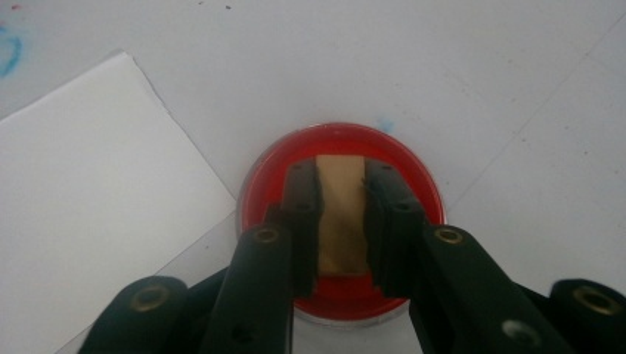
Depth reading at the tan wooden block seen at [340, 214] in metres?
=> 0.096 meters
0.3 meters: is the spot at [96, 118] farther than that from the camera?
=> no
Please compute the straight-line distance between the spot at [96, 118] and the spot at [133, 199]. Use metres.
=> 0.047 meters
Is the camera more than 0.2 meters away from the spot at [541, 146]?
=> no
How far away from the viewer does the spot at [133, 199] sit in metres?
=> 0.135 meters
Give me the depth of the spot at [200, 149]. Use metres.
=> 0.145 meters
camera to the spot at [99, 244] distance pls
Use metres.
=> 0.127 meters
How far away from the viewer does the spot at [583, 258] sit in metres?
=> 0.131 meters
